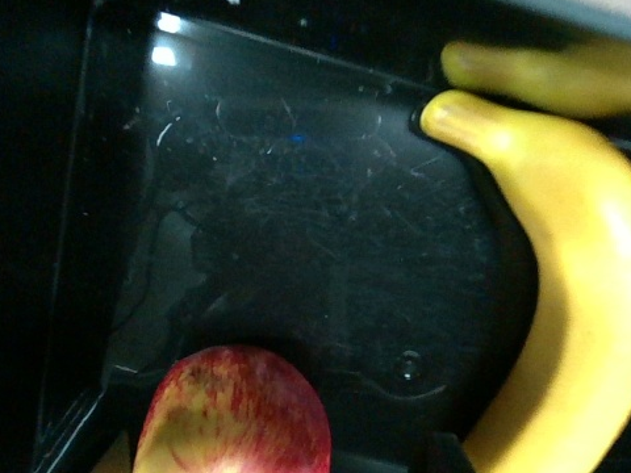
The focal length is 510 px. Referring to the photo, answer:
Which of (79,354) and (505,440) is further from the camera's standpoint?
(79,354)

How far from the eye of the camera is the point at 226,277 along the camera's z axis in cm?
20.3

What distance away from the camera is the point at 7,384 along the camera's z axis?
18.3 centimetres

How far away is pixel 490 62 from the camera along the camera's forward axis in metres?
0.13

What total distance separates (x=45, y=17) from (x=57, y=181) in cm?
5.7

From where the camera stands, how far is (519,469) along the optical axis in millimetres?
181

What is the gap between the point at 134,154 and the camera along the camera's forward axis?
0.627ft

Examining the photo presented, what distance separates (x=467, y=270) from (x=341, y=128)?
0.07 metres

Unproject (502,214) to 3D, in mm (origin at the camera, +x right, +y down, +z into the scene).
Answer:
(72, -8, 196)

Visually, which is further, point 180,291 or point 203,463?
point 180,291

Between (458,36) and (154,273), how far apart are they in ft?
0.47

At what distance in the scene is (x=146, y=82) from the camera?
0.607 ft

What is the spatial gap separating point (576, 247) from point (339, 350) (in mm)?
97

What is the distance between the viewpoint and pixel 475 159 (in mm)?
191

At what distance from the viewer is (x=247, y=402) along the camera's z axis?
160 millimetres

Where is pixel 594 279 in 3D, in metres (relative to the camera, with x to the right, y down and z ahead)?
(0.090, 0.014, 0.163)

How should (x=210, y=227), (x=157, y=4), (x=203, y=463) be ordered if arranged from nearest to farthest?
(x=203, y=463)
(x=157, y=4)
(x=210, y=227)
